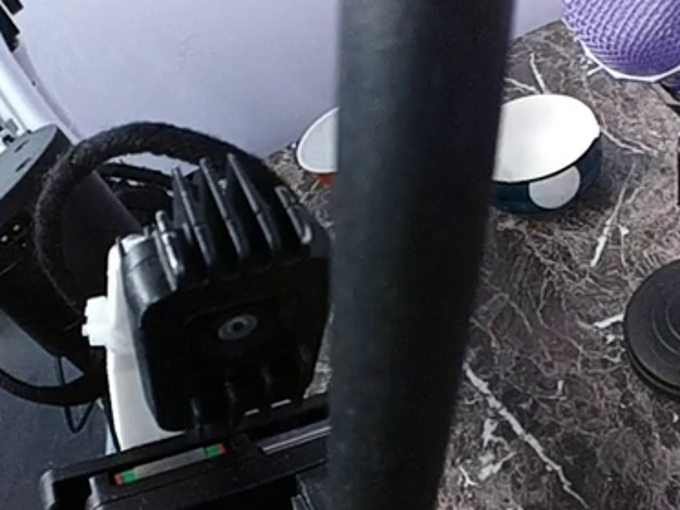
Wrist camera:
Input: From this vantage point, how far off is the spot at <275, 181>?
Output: 4.1in.
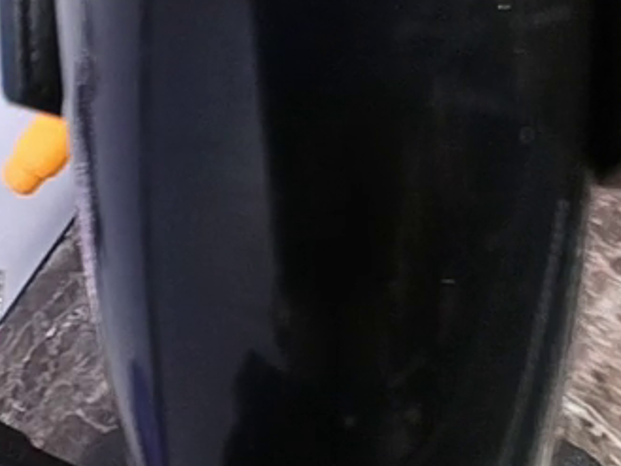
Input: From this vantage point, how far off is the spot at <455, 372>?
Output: 2.0in.
